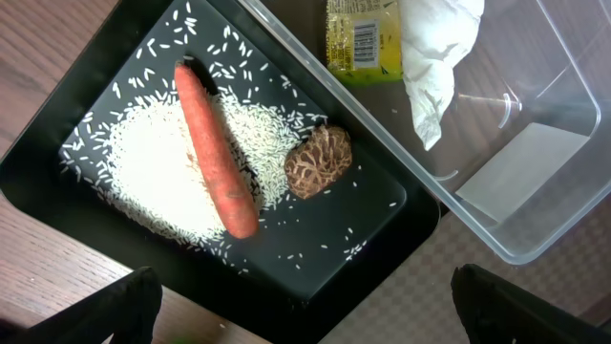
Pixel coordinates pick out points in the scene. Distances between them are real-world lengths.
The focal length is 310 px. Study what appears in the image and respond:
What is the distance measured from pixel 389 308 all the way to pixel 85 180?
313 mm

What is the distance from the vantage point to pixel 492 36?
0.25 meters

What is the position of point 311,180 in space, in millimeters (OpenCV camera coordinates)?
(3, 6, 242)

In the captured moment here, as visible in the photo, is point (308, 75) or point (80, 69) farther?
point (308, 75)

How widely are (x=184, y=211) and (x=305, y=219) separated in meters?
0.10

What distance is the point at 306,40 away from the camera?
0.747ft

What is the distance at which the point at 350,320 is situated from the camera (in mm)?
334

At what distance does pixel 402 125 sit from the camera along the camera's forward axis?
0.27 meters

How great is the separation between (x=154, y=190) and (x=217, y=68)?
0.11 m

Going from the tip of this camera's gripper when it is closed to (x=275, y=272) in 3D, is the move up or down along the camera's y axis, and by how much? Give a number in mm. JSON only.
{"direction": "down", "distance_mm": 61}

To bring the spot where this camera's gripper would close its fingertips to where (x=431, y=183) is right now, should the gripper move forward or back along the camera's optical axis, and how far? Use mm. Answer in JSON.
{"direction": "forward", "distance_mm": 85}

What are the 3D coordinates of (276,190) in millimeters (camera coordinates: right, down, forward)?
(-27, 15, 264)

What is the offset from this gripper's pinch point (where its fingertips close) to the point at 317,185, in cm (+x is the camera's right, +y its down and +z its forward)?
(0.9, -2.3, 14.9)

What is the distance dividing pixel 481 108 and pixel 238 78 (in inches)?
8.34

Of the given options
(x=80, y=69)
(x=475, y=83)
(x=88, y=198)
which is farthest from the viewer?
(x=475, y=83)

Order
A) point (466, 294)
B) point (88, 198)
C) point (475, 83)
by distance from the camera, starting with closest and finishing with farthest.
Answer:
point (466, 294) → point (88, 198) → point (475, 83)

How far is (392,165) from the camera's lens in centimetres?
26.8

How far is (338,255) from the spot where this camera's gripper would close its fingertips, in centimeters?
21.3

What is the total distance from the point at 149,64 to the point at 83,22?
0.153ft

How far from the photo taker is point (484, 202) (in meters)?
0.26

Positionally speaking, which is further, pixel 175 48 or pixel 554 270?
pixel 554 270

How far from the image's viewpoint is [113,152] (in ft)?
0.75

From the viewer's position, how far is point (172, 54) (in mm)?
215

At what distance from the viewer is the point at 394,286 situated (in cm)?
32.9

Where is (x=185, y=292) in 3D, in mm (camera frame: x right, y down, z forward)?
(-95, 93, 240)

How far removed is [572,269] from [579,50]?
0.26 metres

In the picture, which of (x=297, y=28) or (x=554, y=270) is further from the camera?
(x=554, y=270)
